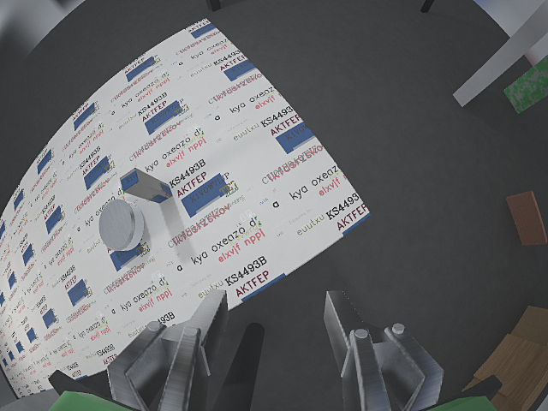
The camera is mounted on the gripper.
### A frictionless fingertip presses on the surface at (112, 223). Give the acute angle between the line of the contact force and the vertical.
approx. 0°

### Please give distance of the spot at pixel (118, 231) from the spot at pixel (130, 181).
approx. 11.3 cm

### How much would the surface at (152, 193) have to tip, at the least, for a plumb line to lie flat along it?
approx. 0°

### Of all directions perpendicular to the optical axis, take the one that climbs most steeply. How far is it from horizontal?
approx. 9°

